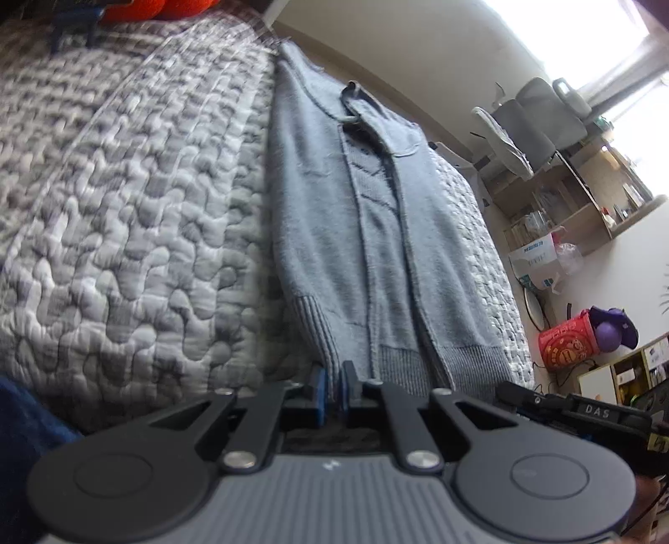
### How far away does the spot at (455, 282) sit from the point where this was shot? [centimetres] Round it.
31 centimetres

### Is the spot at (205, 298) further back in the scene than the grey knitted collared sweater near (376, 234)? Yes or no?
No

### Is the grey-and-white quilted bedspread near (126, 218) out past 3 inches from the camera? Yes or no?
Yes

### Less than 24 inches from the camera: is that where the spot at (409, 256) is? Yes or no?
Yes

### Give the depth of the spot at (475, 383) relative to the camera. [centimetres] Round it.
23 centimetres

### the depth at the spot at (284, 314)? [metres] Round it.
0.20 metres

